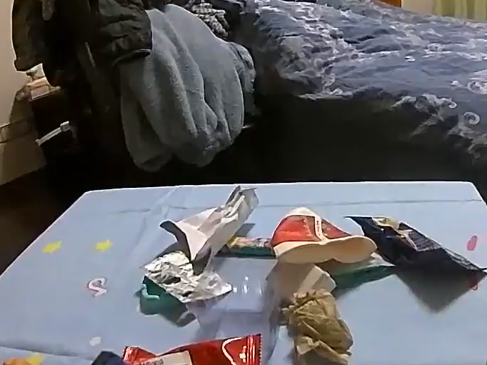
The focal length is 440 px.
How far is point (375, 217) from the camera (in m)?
0.498
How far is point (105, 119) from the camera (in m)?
0.974
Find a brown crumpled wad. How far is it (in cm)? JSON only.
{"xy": [319, 329], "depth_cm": 31.0}
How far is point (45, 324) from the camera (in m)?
0.358
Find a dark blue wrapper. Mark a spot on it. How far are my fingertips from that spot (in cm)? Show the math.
Where the fingertips would meet: pixel (313, 349), depth ≈ 12.9 cm
Dark blue wrapper: pixel (415, 247), depth ≈ 39.9 cm
Ahead = object depth − fingertip depth = 39.9 − 12.9 = 27.0 cm
Right of the fingertips ≈ 9.7 cm
Down from the fingertips ≈ -1.9 cm
Straight-line distance = √(ahead² + right² + down²) = √(27.0² + 9.7² + (-1.9)²) = 28.8 cm
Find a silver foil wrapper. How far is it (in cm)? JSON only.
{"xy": [187, 283], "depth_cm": 38.7}
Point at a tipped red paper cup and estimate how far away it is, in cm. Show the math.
Location: (319, 240)
Edge pixels: (271, 236), (365, 236)
Apparent size = 365 − 271 = 94 px
Real size ≈ 8.2 cm
Distance = focal length × real size / apparent size = 440 × 8.2 / 94 = 38.4 cm
